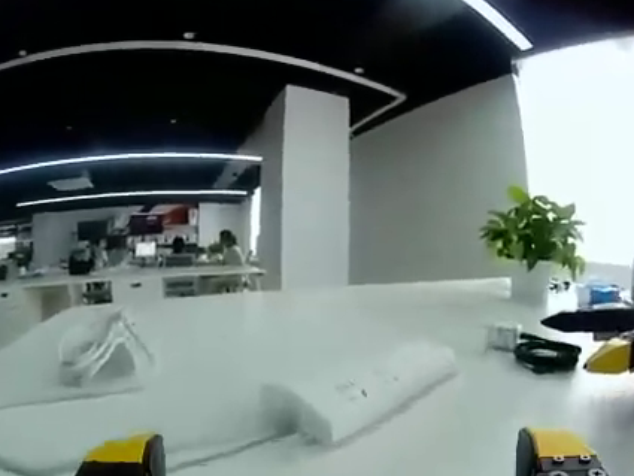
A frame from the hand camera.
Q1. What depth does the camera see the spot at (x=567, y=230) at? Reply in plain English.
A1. The spot at (x=567, y=230) appears at a camera distance of 74.2 cm.

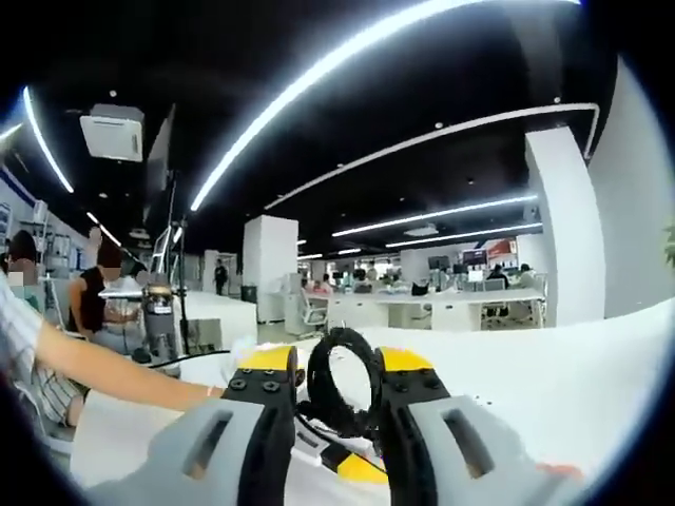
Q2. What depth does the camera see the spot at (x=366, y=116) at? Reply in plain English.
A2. The spot at (x=366, y=116) appears at a camera distance of 218.1 cm.

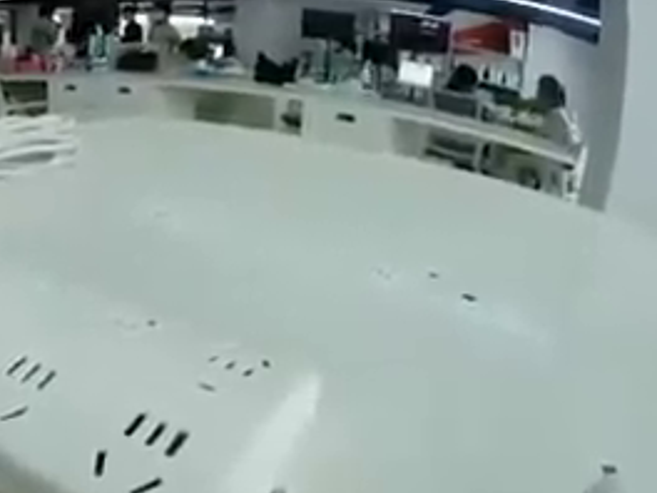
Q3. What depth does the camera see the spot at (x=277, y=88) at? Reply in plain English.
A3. The spot at (x=277, y=88) appears at a camera distance of 260.4 cm.

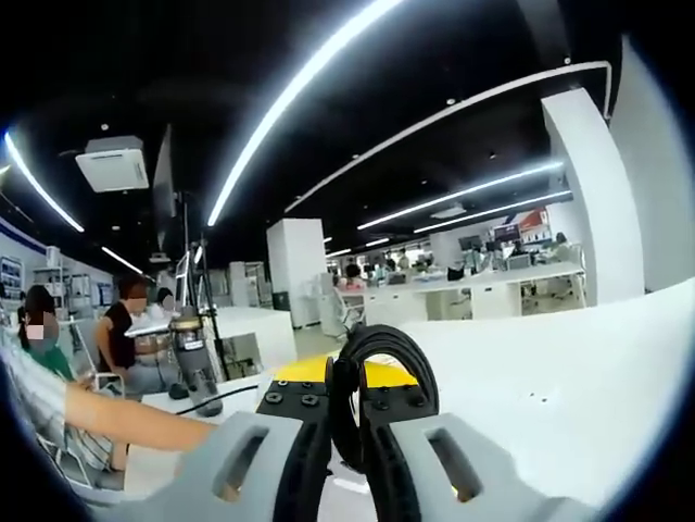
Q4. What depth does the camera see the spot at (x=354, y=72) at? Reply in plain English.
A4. The spot at (x=354, y=72) appears at a camera distance of 160.0 cm.

